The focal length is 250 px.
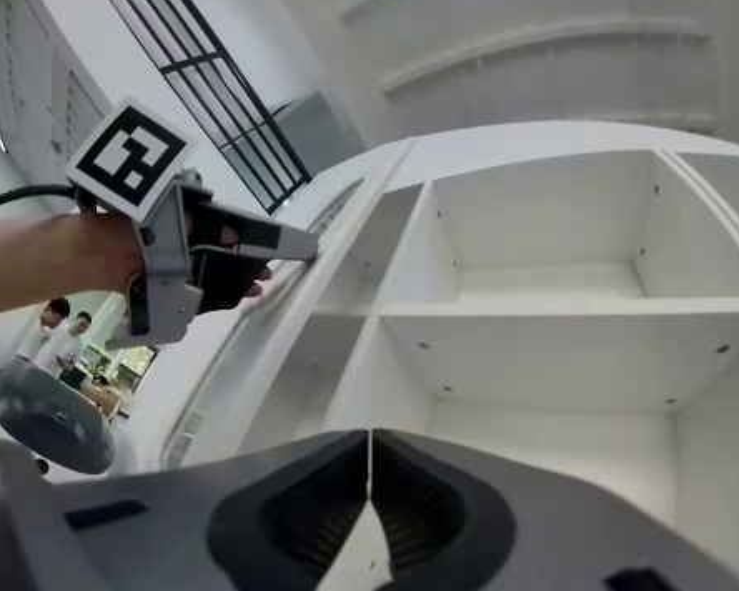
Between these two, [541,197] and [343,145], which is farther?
[343,145]

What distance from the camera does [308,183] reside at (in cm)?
242.9

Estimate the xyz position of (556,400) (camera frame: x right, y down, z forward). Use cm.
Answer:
(24.6, 13.7, 26.8)

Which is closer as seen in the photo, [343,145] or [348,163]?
[348,163]

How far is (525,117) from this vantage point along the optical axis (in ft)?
9.724

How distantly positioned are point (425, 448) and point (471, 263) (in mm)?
527

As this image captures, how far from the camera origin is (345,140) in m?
3.208

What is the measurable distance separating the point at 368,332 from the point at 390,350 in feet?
0.148

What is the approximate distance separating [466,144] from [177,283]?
1.487 m

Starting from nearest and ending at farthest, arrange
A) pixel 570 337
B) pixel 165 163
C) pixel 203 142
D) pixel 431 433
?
pixel 165 163 < pixel 570 337 < pixel 431 433 < pixel 203 142

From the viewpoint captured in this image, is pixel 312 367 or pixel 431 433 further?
pixel 312 367

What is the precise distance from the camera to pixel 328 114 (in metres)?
2.961

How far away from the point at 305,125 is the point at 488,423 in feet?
12.985

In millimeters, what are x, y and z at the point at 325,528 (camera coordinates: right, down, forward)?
(-16, 84, 70)

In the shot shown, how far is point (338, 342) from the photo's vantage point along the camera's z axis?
360mm

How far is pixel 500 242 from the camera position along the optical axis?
0.475 meters

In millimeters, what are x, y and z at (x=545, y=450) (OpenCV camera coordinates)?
(246, 216, 274)

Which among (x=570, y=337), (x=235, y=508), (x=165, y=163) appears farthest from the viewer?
(x=570, y=337)

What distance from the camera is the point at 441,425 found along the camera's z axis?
0.373 m

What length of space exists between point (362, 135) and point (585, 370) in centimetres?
371.2

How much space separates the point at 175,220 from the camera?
0.415 feet

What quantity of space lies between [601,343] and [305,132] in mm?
4008

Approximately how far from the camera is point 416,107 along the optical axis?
11.398ft
